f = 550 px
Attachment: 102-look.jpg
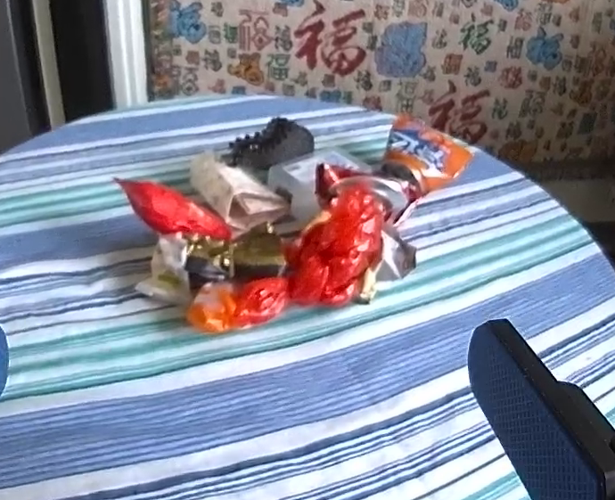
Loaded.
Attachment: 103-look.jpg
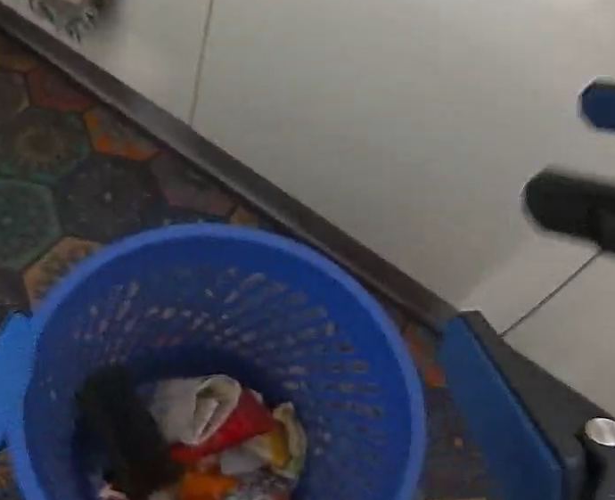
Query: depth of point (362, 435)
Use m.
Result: 0.41
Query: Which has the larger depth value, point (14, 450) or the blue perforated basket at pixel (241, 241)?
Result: blue perforated basket at pixel (241, 241)
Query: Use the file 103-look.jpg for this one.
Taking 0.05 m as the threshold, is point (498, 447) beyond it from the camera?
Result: Yes.
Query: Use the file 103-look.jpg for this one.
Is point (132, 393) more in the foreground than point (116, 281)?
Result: No.
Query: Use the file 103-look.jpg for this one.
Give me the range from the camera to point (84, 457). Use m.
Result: 0.43
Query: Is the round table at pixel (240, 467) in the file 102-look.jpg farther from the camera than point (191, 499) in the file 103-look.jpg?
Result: No.
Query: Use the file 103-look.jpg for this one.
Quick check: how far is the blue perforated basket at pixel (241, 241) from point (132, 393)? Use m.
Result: 0.19
